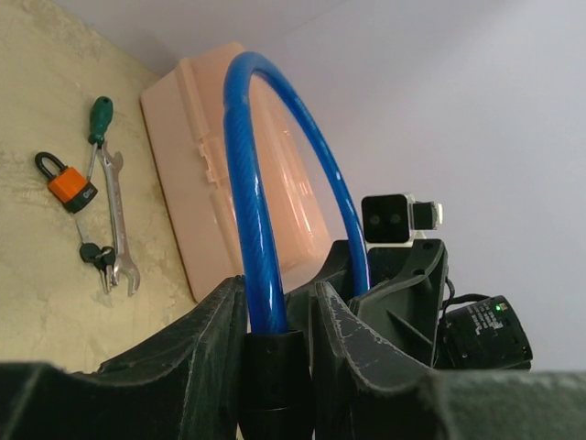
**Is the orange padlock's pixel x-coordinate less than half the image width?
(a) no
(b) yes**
(b) yes

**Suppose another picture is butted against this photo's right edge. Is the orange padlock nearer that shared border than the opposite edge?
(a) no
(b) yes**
(a) no

